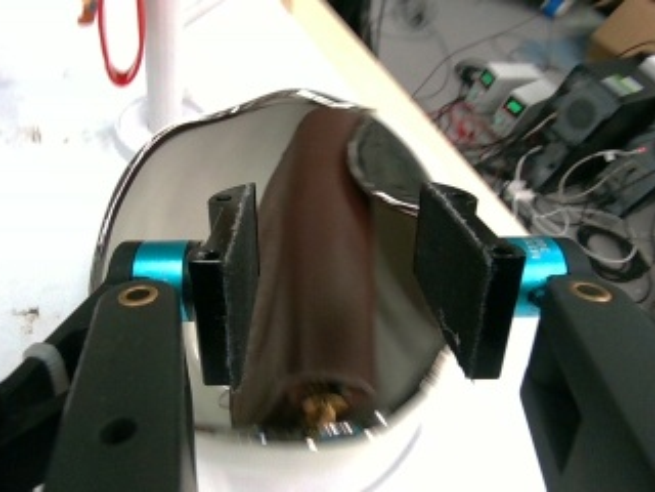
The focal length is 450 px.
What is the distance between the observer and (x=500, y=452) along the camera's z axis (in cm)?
21.3

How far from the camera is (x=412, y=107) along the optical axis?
376mm

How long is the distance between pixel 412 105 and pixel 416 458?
27.8 cm

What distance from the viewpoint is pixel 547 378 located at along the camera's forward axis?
0.256 feet

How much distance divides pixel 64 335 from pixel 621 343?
3.37 inches

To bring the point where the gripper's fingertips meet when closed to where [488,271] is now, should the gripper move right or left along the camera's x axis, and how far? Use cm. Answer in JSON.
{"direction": "right", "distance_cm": 2.6}

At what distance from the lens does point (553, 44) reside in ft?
7.617

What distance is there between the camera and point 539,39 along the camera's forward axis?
2.303 metres

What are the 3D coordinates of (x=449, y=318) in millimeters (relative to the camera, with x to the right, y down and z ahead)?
(26, 16, 98)

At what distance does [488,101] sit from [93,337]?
1767 millimetres

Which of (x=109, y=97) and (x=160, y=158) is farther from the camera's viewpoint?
(x=109, y=97)

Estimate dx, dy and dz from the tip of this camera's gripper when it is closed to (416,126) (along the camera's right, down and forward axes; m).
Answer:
(0.068, -0.102, 0.247)

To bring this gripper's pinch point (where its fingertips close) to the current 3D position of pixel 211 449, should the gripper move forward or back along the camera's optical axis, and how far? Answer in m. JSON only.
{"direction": "forward", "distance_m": 0.056}

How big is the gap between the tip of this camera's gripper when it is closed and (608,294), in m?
0.057

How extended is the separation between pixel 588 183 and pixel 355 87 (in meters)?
1.301

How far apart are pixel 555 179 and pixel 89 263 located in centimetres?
142.2

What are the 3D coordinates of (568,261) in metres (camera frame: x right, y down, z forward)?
(0.046, 0.003, 0.087)

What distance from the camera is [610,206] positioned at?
1.390 meters

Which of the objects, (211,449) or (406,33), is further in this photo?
(406,33)

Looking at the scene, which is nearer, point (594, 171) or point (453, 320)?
point (453, 320)

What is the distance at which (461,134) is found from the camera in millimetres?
1602

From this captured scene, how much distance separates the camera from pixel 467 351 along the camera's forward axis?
90 millimetres

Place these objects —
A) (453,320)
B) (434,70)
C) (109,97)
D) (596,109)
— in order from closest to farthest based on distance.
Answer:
(453,320) < (109,97) < (596,109) < (434,70)

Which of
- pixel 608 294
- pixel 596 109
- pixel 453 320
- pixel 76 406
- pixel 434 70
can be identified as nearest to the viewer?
pixel 76 406

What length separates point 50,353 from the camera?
0.069 m

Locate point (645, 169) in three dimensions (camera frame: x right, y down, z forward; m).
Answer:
(0.883, -0.214, 1.280)

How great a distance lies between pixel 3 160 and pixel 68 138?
37mm
